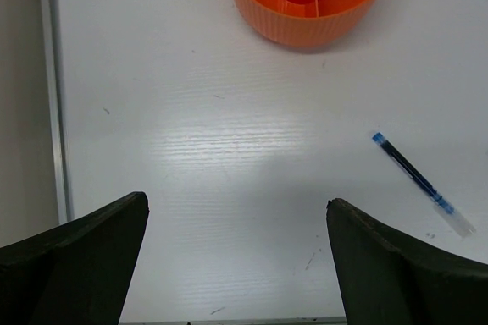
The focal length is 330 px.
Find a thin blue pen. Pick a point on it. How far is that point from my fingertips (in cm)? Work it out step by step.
Where the fingertips would meet: pixel (234, 201), depth ≈ 14.9 cm
Thin blue pen: pixel (448, 212), depth ≈ 34.2 cm
Forward = object depth - fingertip depth = 34.2 - 14.9 = 19.3 cm
Right of the fingertips ≈ 21.3 cm
Down from the fingertips ≈ 3.2 cm
Total distance = √(forward² + right² + down²) = √(19.3² + 21.3² + 3.2²) = 28.9 cm
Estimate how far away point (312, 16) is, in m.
0.316
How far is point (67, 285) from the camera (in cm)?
8.7
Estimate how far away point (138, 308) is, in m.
0.373
